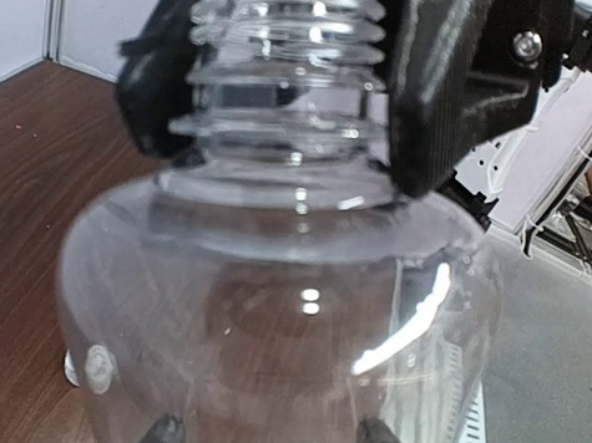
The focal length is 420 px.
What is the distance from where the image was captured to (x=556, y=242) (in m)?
0.82

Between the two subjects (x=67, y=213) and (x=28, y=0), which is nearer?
(x=67, y=213)

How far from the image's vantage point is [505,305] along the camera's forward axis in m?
0.58

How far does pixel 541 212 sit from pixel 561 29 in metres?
0.74

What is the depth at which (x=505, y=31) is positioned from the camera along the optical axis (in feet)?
0.28

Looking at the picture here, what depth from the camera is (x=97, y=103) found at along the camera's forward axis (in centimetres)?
60.9

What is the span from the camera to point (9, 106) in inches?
20.74

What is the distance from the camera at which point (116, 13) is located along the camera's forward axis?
0.65 meters

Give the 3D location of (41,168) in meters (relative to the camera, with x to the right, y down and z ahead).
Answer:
(-0.321, -0.067, 0.461)

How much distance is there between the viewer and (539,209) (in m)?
0.71

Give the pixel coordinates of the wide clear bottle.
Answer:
(281,314)

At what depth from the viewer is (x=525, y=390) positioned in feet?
1.52

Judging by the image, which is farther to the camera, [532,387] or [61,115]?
[61,115]

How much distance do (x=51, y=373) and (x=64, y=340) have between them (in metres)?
0.04

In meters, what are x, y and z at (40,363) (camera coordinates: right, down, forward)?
(-0.215, 0.124, 0.297)

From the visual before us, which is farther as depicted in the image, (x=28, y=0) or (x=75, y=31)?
(x=75, y=31)

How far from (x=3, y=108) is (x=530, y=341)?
0.87 m

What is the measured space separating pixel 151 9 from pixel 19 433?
669mm
